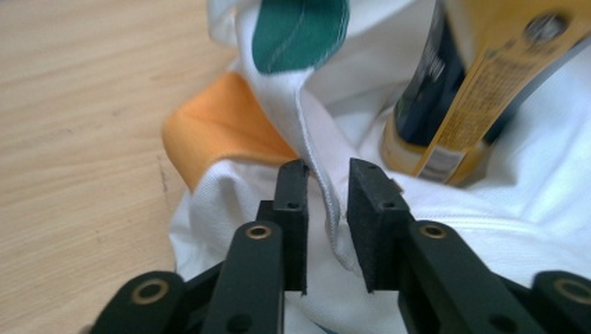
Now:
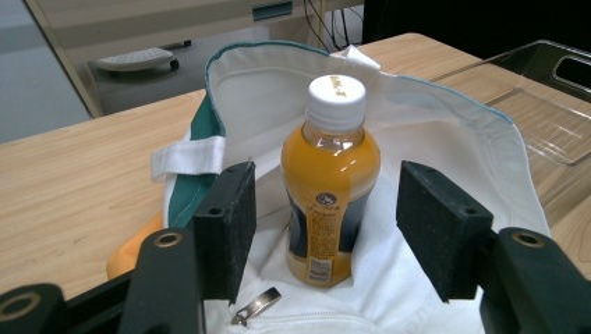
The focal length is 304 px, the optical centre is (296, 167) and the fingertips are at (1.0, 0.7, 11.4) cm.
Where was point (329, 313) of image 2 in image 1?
[485, 217]
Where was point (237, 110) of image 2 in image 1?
out of view
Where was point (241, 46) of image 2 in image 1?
out of view
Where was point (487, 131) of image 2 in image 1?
out of view
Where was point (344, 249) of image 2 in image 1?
[487, 138]
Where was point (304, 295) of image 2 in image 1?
[440, 193]
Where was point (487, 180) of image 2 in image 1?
out of view
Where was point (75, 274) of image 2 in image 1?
[119, 151]
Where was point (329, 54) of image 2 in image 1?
out of view
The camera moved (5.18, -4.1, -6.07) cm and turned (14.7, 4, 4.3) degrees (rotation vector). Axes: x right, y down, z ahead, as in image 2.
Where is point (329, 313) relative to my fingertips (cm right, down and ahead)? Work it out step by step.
In image 1: (485, 217)
Lens distortion: small
Without the rotation = (485, 217) rotated by (-14.7, -4, -4.3) degrees = (475, 284)
Shift in x = 475 - 329 = 146 px
Pixels from centre = 475 - 296 = 179 px
Depth = (focal length × move right - pixels from centre × move ahead) / shift = (304 × 5.18 - 179 × (-6.07)) / 146 = (1574.72 - (-1086.53)) / 146 = 2661.25 / 146 = 18.2 cm
Right of the camera ≈ 2.0 cm
Down from the camera ≈ 8.9 cm
From the fingertips = (right, down, depth) - fingertips = (2.0, 8.9, 18.2) - (1.0, 0.7, 11.4) = (1.0, 8.2, 6.8) cm
Would the fingertips close on that exact spot? no
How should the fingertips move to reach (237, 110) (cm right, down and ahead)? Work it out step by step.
In image 1: out of view, so can't triangulate
Depth ≈ 23.6 cm
Right of the camera = (x - centre x) × depth / focal length = (237 - 296) × 23.6 / 304 = -4.6 cm
Down from the camera = (y - centre y) × depth / focal length = (110 - 167) × 23.6 / 304 = -4.4 cm
From the fingertips = (right, down, depth) - fingertips = (-4.6, -4.4, 23.6) - (1.0, 0.7, 11.4) = (-5.6, -5.1, 12.2) cm
Would the fingertips close on that exact spot? no
